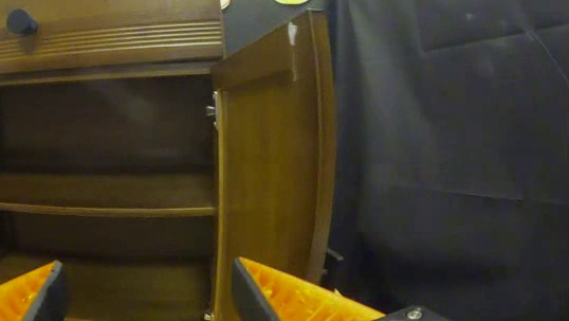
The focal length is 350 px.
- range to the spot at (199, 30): 39.6 cm
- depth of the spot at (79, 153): 65.5 cm
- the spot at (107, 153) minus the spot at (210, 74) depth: 26.0 cm
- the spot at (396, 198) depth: 86.6 cm
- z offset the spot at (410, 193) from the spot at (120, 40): 45.4 cm
